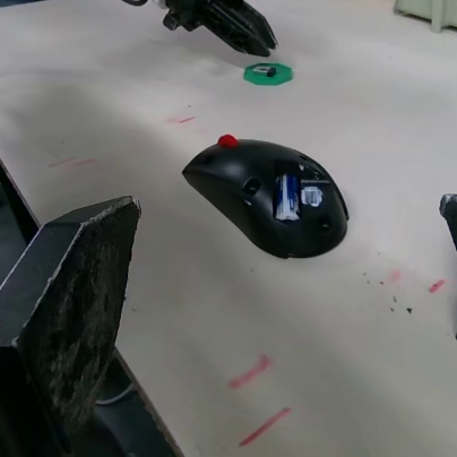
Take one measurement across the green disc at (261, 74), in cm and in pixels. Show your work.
Physical size ~ 4.5 cm
Edges: (244, 74), (292, 74)
Size in pixels = 292 - 244 = 48 px
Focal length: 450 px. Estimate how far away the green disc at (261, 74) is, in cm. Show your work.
Depth = focal length * physical size / size in pixels = 450 * 4.5 / 48 = 42.2 cm
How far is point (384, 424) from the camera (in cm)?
15.9
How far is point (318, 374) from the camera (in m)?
0.176
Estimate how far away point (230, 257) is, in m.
0.232
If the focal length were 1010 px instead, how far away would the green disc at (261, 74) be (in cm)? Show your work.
Depth = focal length * physical size / size in pixels = 1010 * 4.5 / 48 = 94.7 cm
